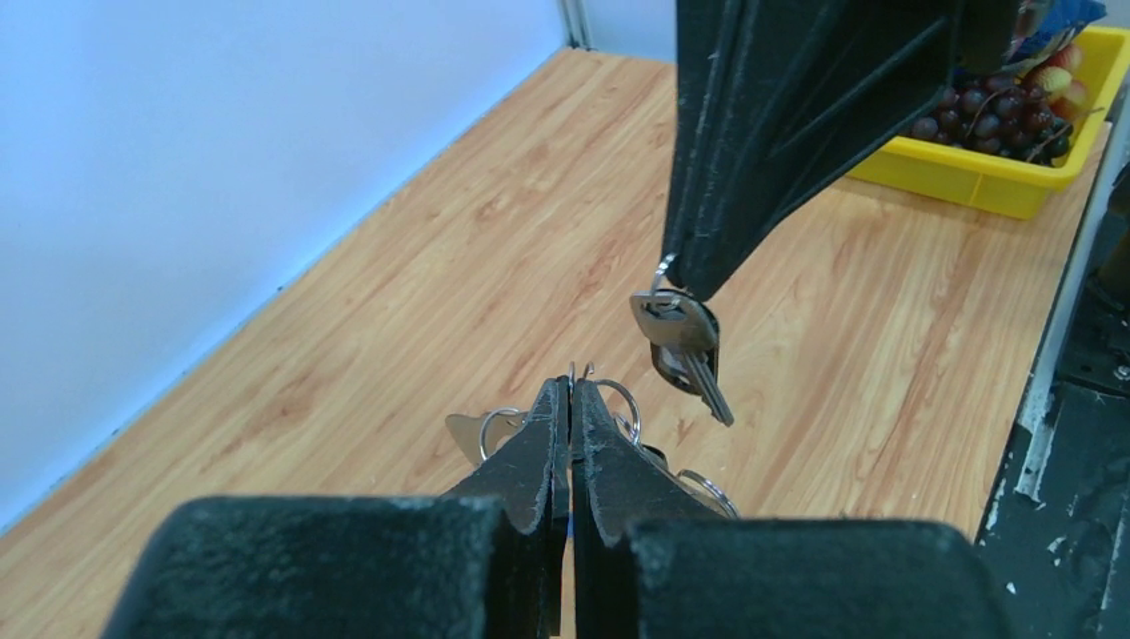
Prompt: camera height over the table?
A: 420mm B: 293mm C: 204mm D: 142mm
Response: A

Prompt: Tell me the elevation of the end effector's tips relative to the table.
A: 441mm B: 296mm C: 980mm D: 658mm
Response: B

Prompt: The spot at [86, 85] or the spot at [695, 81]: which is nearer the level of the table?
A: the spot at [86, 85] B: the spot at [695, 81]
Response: A

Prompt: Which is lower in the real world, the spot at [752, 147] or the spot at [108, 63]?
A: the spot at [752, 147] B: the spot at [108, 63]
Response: B

